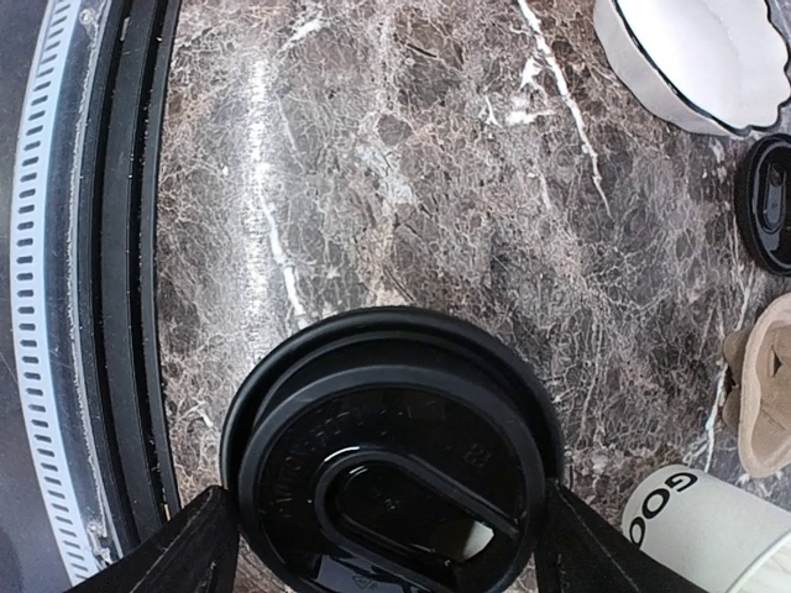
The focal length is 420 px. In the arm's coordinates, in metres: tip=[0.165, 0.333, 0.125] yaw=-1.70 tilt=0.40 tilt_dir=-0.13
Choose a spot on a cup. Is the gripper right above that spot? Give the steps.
Cup: pixel (712, 531)
Spot straight below the gripper: (385, 511)
Offset right in the image ≈ 0.150 m
Offset up in the image ≈ -0.059 m
Image right, in the arm's axes = (cos(yaw), sin(yaw)) = (cos(-1.70), sin(-1.70)) = (-0.129, -0.992)
Image up, in the arm's axes = (-sin(yaw), cos(yaw)) = (0.992, -0.129)
Move = offset right × image right + offset up × image up = 0.150 × (-0.129, -0.992) + (-0.059) × (0.992, -0.129) = (-0.078, -0.141) m
Target = tip + move = (0.165, 0.333) + (-0.078, -0.141) = (0.087, 0.192) m
Length of the move = √((-0.078)² + (-0.141)²) = 0.161 m
Lined up (within 0.02 m)? 0.161 ≥ 0.02, so no
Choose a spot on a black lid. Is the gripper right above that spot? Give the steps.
Black lid: pixel (391, 431)
Spot straight below the gripper: (385, 511)
Offset right in the image ≈ 0.001 m
Offset up in the image ≈ 0.024 m
Image right, in the arm's axes = (cos(yaw), sin(yaw)) = (cos(-1.70), sin(-1.70)) = (-0.129, -0.992)
Image up, in the arm's axes = (-sin(yaw), cos(yaw)) = (0.992, -0.129)
Move = offset right × image right + offset up × image up = 0.001 × (-0.129, -0.992) + 0.024 × (0.992, -0.129) = (0.024, -0.004) m
Target = tip + move = (0.165, 0.333) + (0.024, -0.004) = (0.189, 0.329) m
Length of the move = √(0.024² + (-0.004)²) = 0.024 m
Lined up (within 0.02 m)? 0.024 ≥ 0.02, so no
